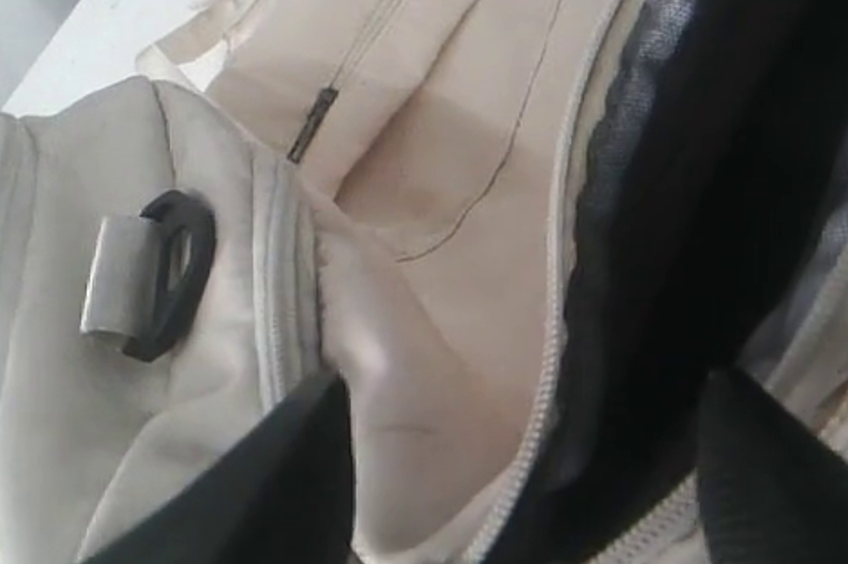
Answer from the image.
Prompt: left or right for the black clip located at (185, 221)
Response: left

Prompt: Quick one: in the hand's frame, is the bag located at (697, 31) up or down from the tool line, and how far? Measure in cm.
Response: 4.0 up

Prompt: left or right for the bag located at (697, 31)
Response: right

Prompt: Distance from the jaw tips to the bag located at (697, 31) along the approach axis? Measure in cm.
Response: 8.1

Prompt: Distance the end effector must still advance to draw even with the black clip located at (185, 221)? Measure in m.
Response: 0.123

